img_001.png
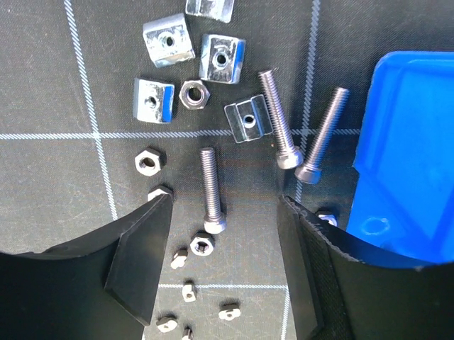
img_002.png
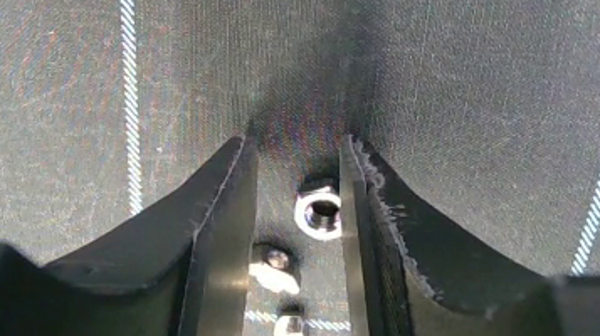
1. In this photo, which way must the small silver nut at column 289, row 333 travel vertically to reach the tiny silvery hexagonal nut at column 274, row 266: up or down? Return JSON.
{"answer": "up"}
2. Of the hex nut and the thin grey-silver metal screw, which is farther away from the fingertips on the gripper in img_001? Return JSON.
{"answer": "hex nut"}
